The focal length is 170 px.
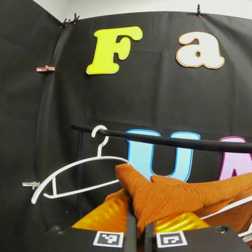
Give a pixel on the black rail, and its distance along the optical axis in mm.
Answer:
(225, 145), 209 mm

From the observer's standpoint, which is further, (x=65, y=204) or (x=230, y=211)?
(x=65, y=204)

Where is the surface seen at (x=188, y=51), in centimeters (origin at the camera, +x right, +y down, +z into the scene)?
(28.6, -38.6, 67.3)

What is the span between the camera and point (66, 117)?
0.83 meters

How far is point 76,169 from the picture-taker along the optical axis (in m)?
0.81

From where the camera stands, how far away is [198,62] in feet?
2.15

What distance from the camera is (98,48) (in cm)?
81.9

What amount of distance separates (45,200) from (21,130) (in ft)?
1.53

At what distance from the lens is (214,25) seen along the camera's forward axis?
2.118 ft

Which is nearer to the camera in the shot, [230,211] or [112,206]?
[112,206]

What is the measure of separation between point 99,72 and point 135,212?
0.79m

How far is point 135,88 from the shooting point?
732mm

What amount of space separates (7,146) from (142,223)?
2.652 feet

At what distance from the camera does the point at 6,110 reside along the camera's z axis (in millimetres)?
656

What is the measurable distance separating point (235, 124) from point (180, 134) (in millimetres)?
241

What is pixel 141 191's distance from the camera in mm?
113

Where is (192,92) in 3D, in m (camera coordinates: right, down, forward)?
(0.277, -0.159, 0.657)

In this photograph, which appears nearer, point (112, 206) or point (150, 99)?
point (112, 206)

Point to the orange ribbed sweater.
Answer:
(183, 192)
